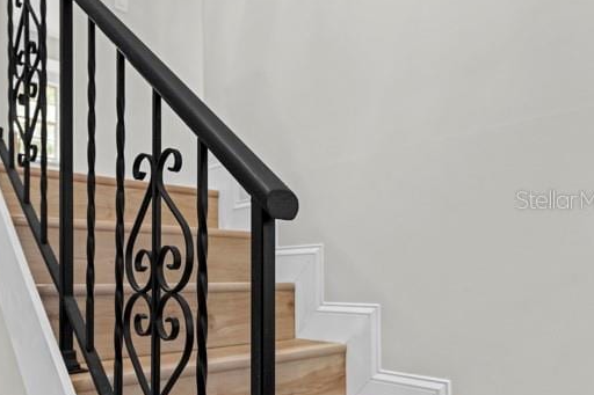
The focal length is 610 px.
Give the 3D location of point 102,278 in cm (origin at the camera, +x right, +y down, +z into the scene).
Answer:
(-54, 23, 168)

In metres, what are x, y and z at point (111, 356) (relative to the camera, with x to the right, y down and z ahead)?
(-0.46, 0.39, 1.49)

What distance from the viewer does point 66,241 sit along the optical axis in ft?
4.47

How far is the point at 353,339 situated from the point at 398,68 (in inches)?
31.8

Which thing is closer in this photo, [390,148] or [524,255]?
[524,255]

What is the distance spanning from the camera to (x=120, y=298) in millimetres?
1188

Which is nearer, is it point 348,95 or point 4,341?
point 4,341

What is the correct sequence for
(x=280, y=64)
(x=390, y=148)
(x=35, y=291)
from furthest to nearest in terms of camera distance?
(x=280, y=64) > (x=390, y=148) > (x=35, y=291)

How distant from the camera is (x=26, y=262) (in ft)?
4.72

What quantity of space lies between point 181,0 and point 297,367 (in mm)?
2152

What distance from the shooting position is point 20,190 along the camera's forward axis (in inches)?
62.6

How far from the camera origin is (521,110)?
4.81 ft

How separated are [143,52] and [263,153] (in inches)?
45.3

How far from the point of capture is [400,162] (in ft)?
5.76

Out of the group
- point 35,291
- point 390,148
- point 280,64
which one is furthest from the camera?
point 280,64

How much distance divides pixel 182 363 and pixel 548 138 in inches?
37.7

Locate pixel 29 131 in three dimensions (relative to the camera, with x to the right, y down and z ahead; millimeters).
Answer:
(-714, -177, 1607)

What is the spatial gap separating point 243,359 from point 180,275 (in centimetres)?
42

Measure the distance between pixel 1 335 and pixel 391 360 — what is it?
1045 millimetres

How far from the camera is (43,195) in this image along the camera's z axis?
143 centimetres

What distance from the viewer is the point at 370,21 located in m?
1.87

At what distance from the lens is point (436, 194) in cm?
165

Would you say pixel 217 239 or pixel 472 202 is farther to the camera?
pixel 217 239
